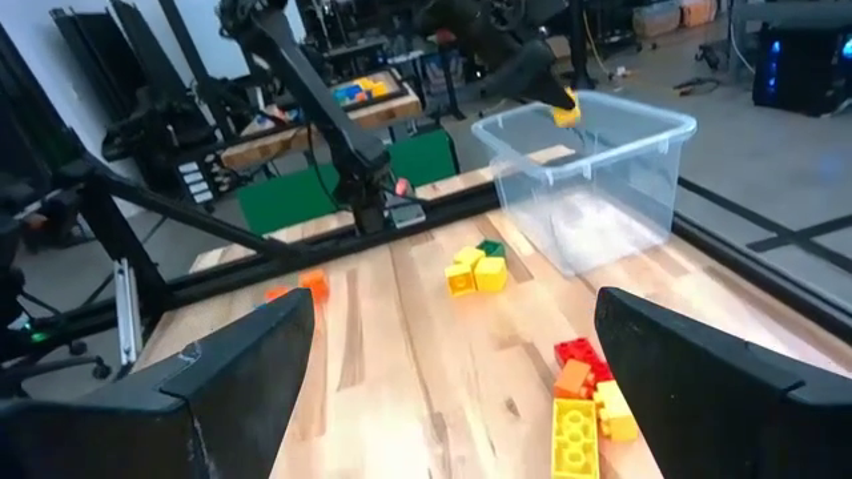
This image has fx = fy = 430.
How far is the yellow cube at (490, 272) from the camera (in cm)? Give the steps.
True size ≈ 4.1 cm
Edge pixels: (490, 257), (490, 290)
Size in pixels = 290 − 257 = 33 px
Depth = focal length × true size / size in pixels = 430 × 4.1 / 33 = 53.4 cm
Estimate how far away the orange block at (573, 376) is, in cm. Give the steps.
True size ≈ 3.3 cm
Edge pixels: (573, 359), (573, 398)
Size in pixels = 398 − 359 = 39 px
Depth = focal length × true size / size in pixels = 430 × 3.3 / 39 = 36.4 cm
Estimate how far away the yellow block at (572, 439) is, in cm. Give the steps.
True size ≈ 3.4 cm
Edge pixels: (553, 439), (597, 439)
Size in pixels = 597 − 553 = 44 px
Depth = focal length × true size / size in pixels = 430 × 3.4 / 44 = 33.2 cm
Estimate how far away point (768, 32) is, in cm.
284.6
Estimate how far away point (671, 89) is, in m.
3.589
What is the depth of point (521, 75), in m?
0.448
